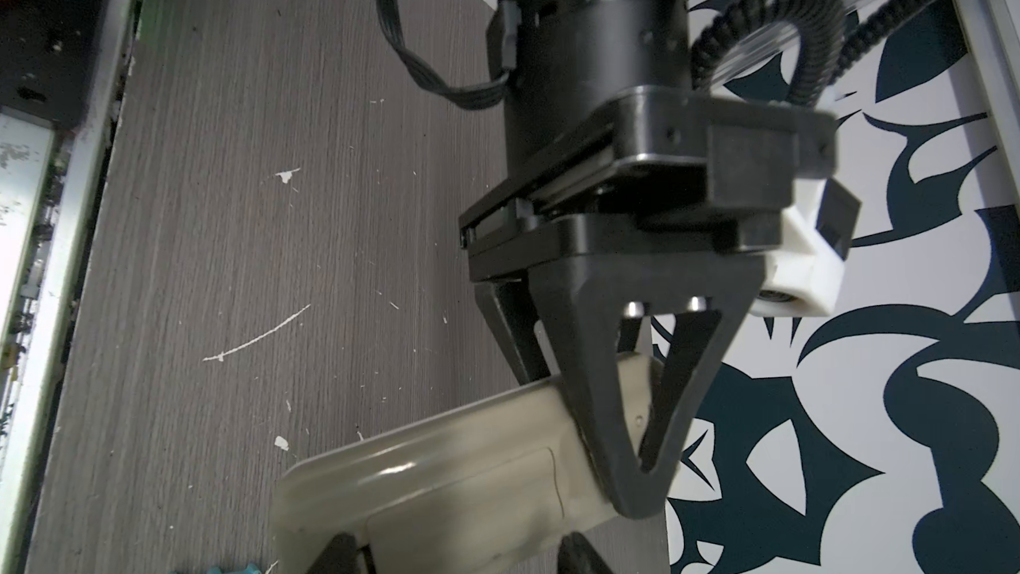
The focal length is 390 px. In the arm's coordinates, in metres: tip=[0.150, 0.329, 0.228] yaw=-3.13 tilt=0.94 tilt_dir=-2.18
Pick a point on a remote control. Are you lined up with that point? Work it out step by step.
Remote control: at (459, 471)
Going straight down, the gripper lands at: (435, 544)
Offset right in the image ≈ 0.004 m
Offset up in the image ≈ 0.017 m
Image right, in the arm's axes = (cos(yaw), sin(yaw)) = (cos(-3.13), sin(-3.13)) = (-1.000, -0.012)
Image up, in the arm's axes = (-sin(yaw), cos(yaw)) = (0.012, -1.000)
Move = offset right · image right + offset up · image up = 0.004 · (-1.000, -0.012) + 0.017 · (0.012, -1.000) = (-0.004, -0.017) m
New position = tip + move = (0.150, 0.329) + (-0.004, -0.017) = (0.146, 0.312) m
Length of the move = √((-0.004)² + (-0.017)²) = 0.017 m
Lined up (within 0.02 m)? 0.017 < 0.02, so yes
